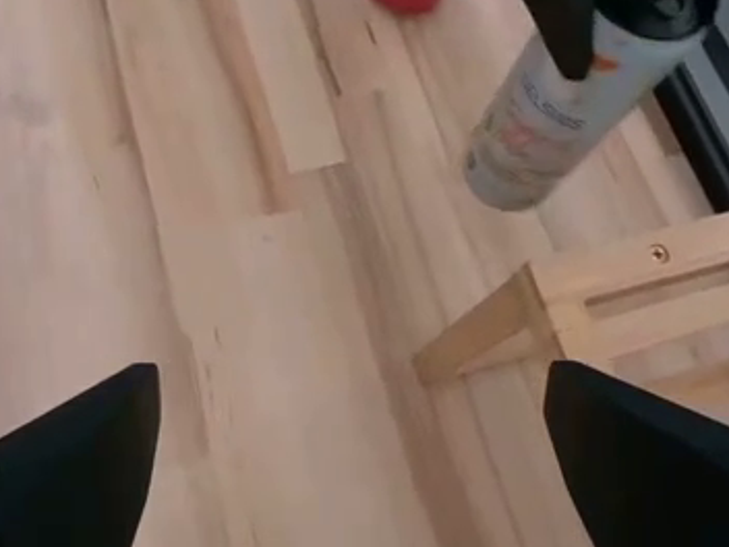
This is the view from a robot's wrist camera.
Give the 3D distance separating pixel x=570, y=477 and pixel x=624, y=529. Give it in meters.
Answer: 0.014 m
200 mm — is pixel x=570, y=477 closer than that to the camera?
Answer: yes
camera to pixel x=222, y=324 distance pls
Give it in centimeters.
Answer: 40.1 cm
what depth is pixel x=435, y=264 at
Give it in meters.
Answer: 0.446 m
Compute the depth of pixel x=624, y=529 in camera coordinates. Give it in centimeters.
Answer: 9.0 cm
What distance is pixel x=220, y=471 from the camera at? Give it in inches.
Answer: 14.7 in
